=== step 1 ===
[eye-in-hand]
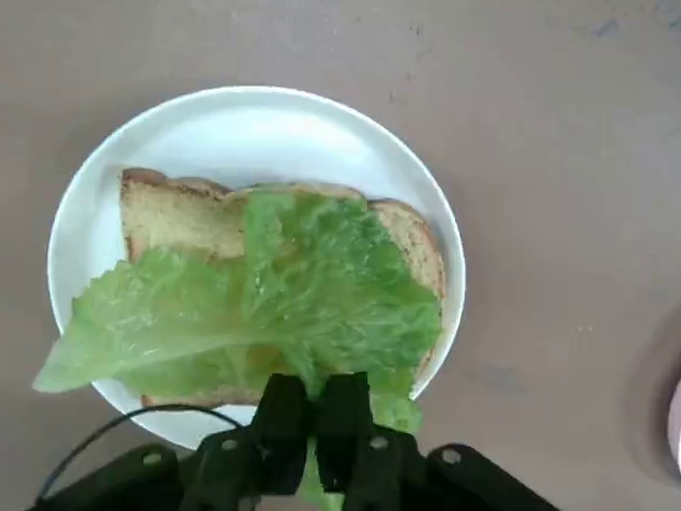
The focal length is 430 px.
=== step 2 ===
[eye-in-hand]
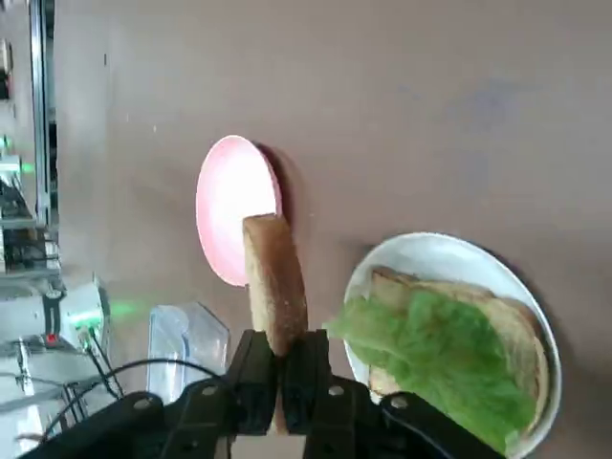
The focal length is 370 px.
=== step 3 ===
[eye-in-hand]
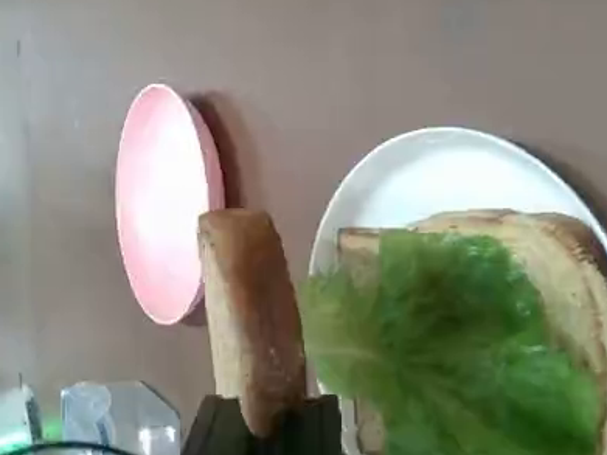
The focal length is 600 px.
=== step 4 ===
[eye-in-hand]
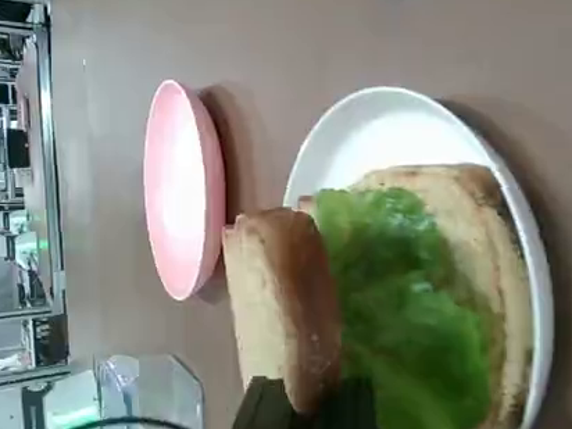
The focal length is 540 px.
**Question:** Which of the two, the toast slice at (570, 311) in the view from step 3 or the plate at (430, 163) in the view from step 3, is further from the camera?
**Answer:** The plate is the farther one.

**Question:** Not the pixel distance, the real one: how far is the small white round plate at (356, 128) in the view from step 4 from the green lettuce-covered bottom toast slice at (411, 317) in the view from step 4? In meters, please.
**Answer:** I get 0.110 meters.

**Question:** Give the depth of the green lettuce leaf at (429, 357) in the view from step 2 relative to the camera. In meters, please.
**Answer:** I'd estimate 0.273 meters.

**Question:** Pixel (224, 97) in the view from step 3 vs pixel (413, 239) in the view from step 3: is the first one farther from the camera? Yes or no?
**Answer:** Yes

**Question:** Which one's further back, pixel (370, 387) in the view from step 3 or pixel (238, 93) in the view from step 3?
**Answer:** Pixel (238, 93) in the view from step 3 is farther.

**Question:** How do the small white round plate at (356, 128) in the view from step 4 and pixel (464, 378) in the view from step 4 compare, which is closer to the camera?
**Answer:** Pixel (464, 378) in the view from step 4, I think.

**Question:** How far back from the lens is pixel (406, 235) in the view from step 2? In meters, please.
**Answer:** It's roughly 0.307 meters from the lens.

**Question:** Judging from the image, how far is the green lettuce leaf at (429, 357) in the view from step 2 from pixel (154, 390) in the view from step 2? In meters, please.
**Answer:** approx 0.501 meters

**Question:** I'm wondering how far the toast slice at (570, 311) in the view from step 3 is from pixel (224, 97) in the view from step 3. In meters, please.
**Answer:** I get 0.315 meters.

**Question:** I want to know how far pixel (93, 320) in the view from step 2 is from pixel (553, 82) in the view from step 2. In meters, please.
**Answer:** It's about 1.209 meters.

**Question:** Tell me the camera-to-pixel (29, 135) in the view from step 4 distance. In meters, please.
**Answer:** Somewhere near 3.241 meters.

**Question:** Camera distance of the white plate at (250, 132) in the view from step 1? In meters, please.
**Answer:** 0.181 meters or so.

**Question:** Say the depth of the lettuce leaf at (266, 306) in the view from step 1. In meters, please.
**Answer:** It's 0.145 meters away.

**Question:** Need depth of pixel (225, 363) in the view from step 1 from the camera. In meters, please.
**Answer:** The camera is 0.148 meters from pixel (225, 363) in the view from step 1.

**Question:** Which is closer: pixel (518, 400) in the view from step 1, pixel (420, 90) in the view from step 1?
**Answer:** It looks like pixel (420, 90) in the view from step 1 is nearer.

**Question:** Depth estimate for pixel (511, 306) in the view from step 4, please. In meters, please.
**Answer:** It's about 0.163 meters away.

